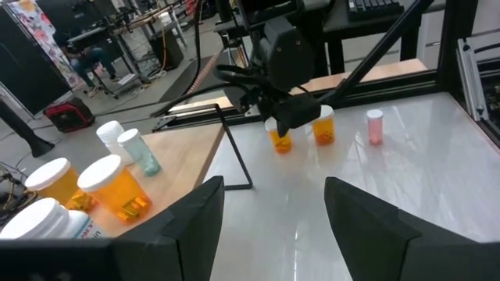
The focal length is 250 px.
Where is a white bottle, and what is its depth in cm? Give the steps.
Location: (110, 131)
Edge pixels: (104, 124), (133, 162)
Size in the image = √((133 - 104)² + (162 - 124)²) = 48 px
True size ≈ 6.5 cm
Depth = focal length · true size / size in the image = 250 · 6.5 / 48 = 33.9 cm
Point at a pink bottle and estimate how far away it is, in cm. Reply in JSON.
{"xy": [373, 114], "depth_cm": 43.7}
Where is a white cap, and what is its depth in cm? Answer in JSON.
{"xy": [49, 172], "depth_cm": 28.3}
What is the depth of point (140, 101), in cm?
342.4
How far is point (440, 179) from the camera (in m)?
0.374
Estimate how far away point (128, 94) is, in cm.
382.1
